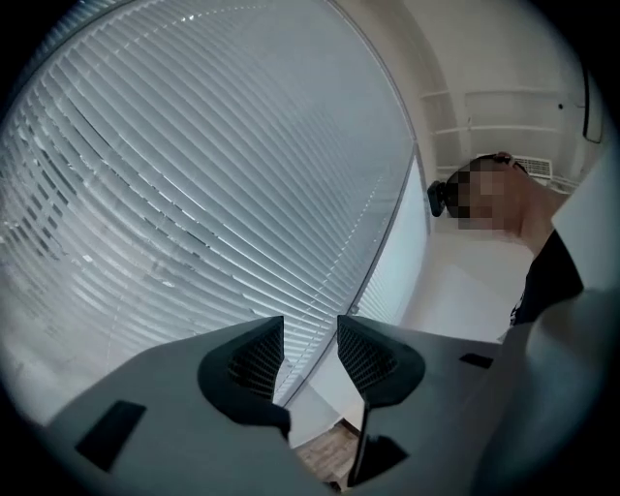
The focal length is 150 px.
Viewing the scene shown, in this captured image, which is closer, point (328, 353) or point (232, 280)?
point (232, 280)

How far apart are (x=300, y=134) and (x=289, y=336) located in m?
0.503

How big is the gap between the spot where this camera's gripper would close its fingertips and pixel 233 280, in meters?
0.209

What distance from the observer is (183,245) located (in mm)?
192

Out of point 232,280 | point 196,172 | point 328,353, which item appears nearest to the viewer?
point 196,172

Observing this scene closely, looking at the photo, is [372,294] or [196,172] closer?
[196,172]

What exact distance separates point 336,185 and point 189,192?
323 mm

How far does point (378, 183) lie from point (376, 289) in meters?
0.435

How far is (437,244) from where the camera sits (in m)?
1.352

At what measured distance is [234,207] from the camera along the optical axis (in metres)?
0.232

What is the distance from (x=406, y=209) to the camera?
68.3cm

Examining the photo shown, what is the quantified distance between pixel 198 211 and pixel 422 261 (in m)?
1.581

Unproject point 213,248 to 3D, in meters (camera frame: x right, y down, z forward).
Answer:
(-0.166, 0.002, 0.224)

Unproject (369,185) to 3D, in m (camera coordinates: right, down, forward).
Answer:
(0.198, -0.208, 0.451)

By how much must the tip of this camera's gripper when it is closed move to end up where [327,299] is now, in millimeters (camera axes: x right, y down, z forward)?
(44, 107, 317)

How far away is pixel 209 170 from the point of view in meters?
0.192

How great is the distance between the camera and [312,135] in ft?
0.948

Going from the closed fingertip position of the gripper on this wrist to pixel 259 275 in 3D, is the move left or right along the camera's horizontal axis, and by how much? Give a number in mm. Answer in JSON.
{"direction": "left", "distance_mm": 113}

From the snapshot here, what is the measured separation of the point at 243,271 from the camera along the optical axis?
0.863 feet

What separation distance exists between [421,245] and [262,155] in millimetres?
1315

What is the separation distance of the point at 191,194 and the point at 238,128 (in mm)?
140

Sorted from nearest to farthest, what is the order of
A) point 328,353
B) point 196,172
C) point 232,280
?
point 196,172 < point 232,280 < point 328,353

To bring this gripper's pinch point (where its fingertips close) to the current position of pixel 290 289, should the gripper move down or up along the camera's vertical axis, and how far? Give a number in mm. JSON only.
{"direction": "down", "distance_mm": 47}

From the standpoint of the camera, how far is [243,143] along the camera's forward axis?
21.3cm

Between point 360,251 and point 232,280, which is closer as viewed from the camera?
point 232,280

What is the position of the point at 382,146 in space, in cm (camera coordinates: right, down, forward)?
(27.7, -39.1, 46.9)

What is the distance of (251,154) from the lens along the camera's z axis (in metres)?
0.226
